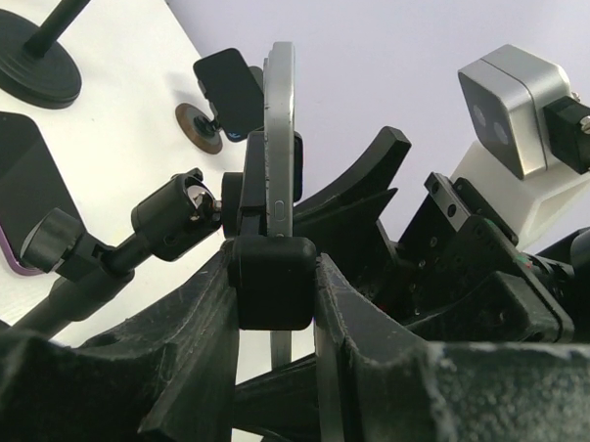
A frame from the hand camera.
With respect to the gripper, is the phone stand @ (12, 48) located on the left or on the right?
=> I'd say left.
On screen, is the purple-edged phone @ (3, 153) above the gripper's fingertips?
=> Yes.
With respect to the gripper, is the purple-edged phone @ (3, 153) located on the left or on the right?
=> I'd say left.
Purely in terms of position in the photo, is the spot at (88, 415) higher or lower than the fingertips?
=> The spot at (88, 415) is lower in the photo.
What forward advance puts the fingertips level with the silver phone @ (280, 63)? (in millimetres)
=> 26 millimetres.
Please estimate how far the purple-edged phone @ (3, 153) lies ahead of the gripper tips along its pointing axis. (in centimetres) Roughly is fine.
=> The purple-edged phone @ (3, 153): 17 centimetres.
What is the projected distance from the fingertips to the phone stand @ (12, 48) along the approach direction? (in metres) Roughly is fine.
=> Roughly 0.29 metres.
